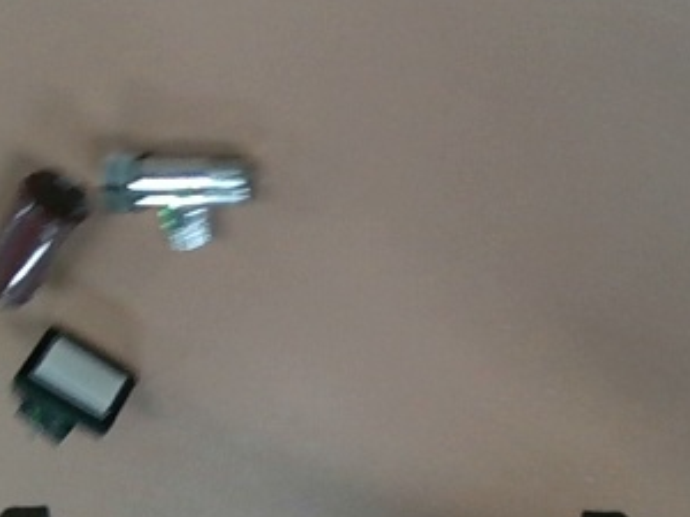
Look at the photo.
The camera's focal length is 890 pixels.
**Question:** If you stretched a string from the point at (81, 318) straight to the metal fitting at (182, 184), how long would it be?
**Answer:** 114 mm.

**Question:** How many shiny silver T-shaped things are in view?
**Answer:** One

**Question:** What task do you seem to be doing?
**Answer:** Probably picking up or sorting small parts

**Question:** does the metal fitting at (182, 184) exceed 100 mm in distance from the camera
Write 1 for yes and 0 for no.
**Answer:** 1

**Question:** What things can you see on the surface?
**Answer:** A shiny metal T-shaped fitting, a dark reddish-brown cylinder, and a dark piece with a pale rectangular face

